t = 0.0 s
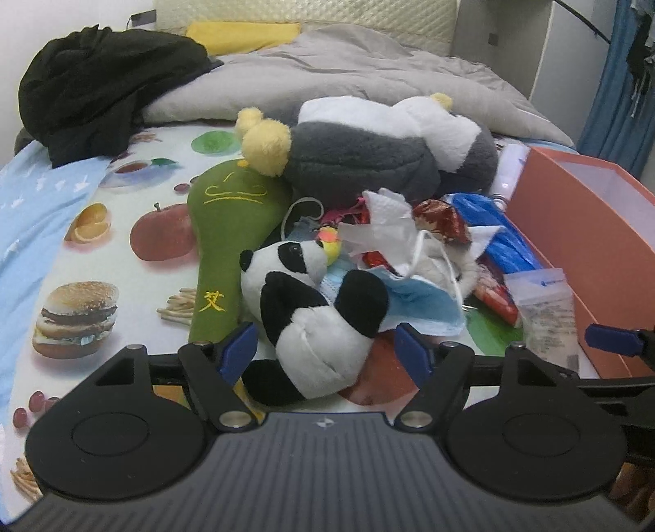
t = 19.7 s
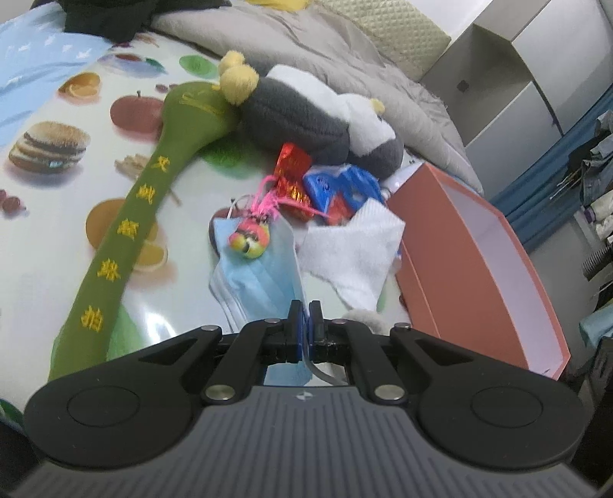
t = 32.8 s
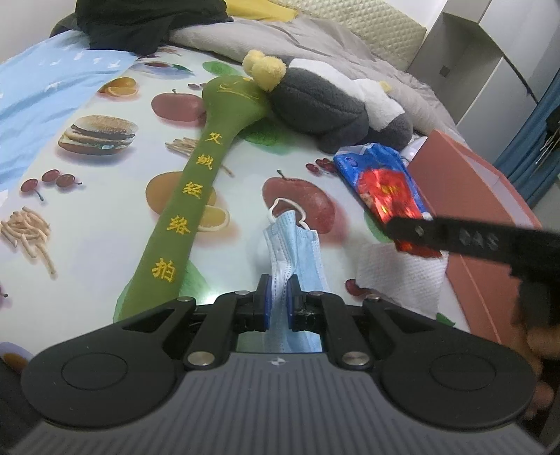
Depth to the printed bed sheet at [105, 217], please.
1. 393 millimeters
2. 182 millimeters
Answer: 2
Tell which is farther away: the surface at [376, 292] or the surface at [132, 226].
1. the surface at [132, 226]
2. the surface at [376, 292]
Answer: 2
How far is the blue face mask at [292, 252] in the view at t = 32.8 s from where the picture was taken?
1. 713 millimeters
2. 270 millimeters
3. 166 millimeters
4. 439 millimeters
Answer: 3
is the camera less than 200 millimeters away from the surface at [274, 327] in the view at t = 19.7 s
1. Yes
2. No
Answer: 1
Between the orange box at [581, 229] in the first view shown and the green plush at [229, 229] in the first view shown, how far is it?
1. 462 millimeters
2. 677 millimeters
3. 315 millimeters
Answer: 3
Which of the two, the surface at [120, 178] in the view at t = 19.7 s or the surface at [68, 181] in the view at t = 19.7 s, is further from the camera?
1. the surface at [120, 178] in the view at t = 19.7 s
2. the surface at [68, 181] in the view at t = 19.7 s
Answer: 1
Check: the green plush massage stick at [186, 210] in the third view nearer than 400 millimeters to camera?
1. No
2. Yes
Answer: 2
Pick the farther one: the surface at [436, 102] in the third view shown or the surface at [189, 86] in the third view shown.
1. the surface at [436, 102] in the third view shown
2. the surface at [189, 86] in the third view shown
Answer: 1
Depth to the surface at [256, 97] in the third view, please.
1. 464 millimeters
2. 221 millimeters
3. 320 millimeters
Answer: 3
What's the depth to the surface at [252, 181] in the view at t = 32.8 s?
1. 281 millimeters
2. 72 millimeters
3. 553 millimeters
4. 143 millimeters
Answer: 1
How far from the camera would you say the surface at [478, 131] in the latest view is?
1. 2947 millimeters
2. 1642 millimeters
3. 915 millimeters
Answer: 2
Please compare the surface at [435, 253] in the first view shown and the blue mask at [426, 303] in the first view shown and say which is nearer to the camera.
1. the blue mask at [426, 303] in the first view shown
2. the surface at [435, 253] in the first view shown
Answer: 1
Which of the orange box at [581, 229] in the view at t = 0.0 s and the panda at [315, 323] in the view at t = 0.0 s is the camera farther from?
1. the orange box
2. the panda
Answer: 1
